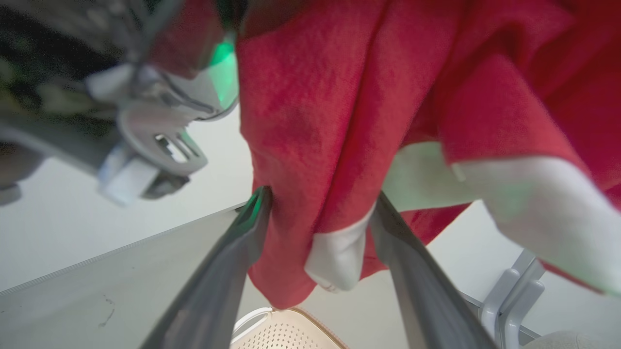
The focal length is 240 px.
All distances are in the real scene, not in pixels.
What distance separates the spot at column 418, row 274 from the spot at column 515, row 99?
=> 5.5 cm
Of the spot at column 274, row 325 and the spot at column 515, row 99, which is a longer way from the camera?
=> The spot at column 274, row 325
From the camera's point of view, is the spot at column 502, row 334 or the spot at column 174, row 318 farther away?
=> The spot at column 502, row 334
